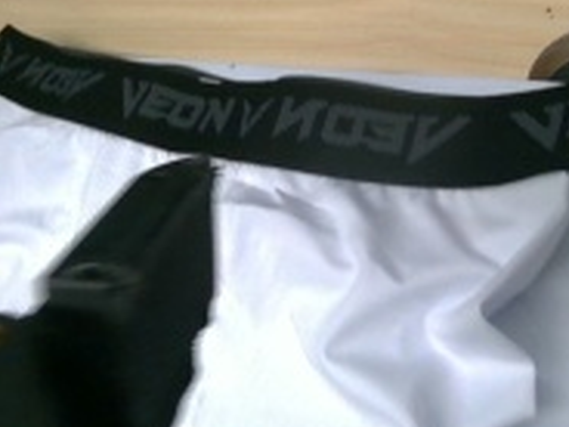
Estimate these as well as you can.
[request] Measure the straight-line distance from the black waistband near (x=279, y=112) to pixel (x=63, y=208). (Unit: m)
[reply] roughly 0.123 m
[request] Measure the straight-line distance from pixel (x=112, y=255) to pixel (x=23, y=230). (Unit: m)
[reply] roughly 0.273 m
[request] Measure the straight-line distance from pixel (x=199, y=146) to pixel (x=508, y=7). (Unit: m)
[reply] roughly 0.138 m
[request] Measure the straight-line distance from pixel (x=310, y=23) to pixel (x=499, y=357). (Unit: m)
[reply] roughly 0.186 m
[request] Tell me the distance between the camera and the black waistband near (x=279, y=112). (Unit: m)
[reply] roughly 0.250 m
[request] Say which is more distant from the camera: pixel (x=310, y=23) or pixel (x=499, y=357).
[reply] pixel (x=310, y=23)
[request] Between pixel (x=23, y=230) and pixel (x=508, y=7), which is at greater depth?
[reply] pixel (x=23, y=230)
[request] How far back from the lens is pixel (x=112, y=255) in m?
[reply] roughly 0.074 m
